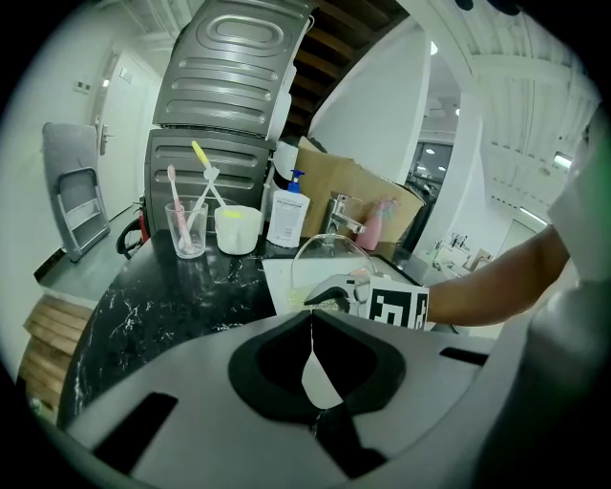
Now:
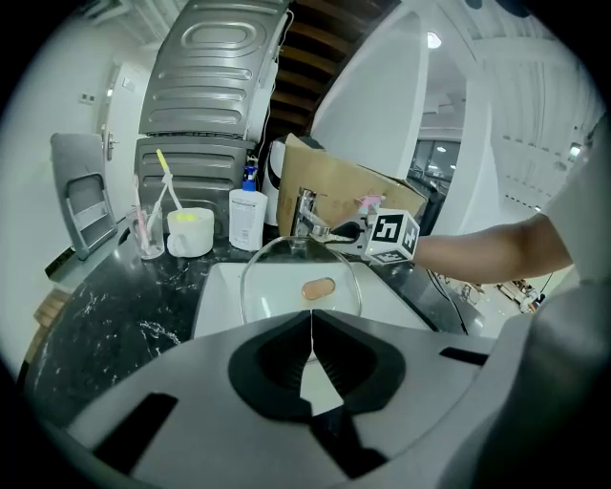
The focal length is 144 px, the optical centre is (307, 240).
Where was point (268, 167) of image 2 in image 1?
[273, 167]
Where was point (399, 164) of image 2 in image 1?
[400, 169]
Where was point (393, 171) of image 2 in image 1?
[395, 175]
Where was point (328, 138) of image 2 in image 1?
[327, 138]
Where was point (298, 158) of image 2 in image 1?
[318, 162]
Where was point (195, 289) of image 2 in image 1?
[261, 285]
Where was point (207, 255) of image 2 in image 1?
[254, 252]
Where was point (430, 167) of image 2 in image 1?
[418, 168]
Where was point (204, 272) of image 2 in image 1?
[260, 268]
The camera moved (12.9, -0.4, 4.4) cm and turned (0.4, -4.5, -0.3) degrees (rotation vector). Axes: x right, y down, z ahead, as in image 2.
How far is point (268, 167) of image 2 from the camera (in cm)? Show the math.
Match in image 1: (273, 167)
Lens distortion: too large to triangulate
Estimated depth ≈ 122.0 cm
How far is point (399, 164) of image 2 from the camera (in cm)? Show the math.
Match in image 1: (400, 169)
Lens distortion: too large to triangulate
Estimated depth ≈ 71.5 cm
